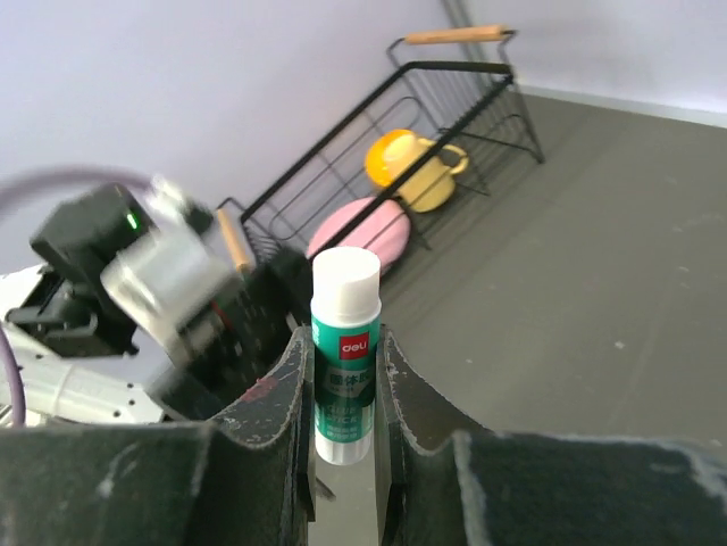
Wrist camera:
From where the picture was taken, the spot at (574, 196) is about 59.6 cm away.
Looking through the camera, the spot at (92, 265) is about 26.6 cm away.
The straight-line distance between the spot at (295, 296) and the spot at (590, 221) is 43.9 cm.
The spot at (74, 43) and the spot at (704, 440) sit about 86.1 cm from each other.
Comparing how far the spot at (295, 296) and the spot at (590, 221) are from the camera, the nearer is the spot at (295, 296).
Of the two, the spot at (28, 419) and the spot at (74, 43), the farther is the spot at (74, 43).
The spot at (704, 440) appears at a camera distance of 36.6 cm.
